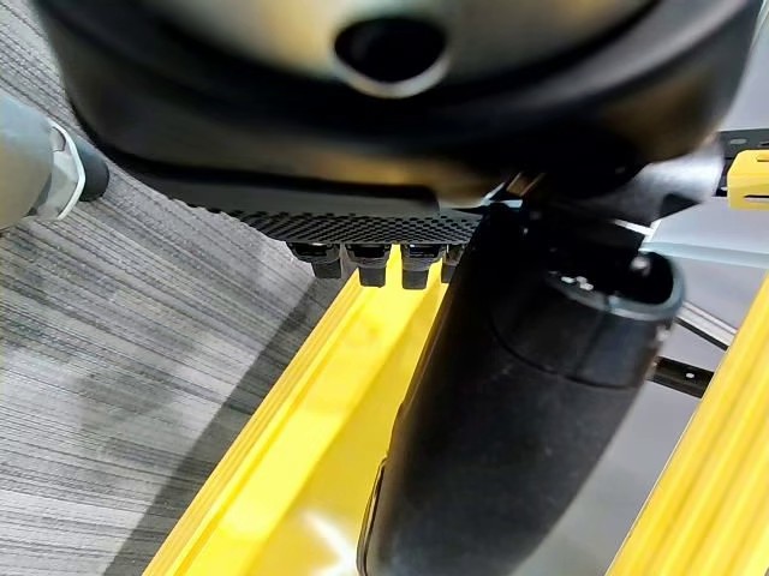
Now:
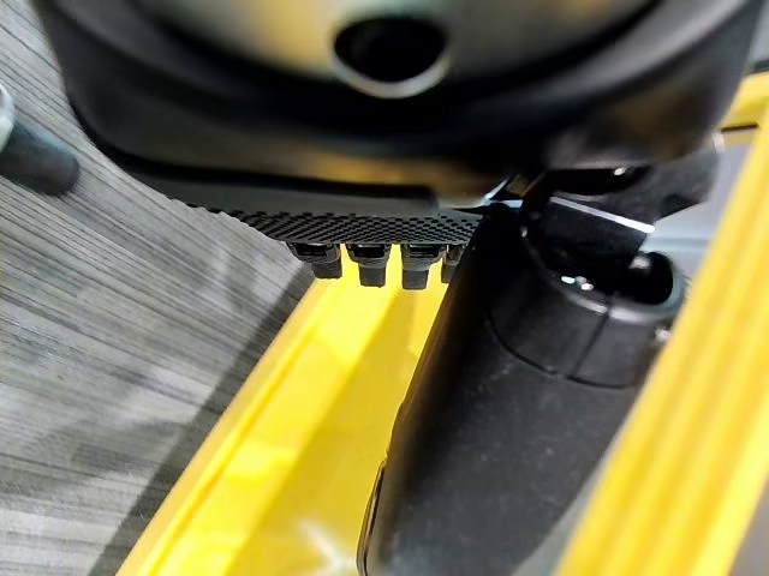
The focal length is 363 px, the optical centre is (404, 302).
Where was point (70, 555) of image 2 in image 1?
[99, 538]
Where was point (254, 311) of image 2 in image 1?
[275, 313]
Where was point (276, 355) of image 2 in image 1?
[300, 365]
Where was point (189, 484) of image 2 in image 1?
[216, 484]
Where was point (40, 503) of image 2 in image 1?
[72, 491]
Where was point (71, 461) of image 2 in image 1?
[101, 453]
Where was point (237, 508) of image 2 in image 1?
[260, 507]
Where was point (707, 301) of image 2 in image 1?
[735, 372]
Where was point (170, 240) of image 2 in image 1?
[197, 245]
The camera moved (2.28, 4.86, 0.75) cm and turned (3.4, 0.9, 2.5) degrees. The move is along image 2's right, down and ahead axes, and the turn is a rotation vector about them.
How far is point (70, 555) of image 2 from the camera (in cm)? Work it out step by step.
In image 1: (99, 538)
Lens distortion: too large to triangulate
Estimated depth ≈ 50.4 cm
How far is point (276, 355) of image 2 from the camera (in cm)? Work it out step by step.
In image 1: (300, 365)
Lens distortion: small
With the camera's turn undone = (300, 365) rotated by (-3.4, -0.9, -2.5) degrees = (296, 392)
Shift in y = 392 - 355 = 37 px
Pixels from centre = 392 - 302 = 90 px
Depth = (focal length * move down - pixels from centre * move ahead) / shift = (363 * 4.86 - 90 * 0.75) / 37 = (1764.18 - 67.5) / 37 = 1696.68 / 37 = 45.9 cm
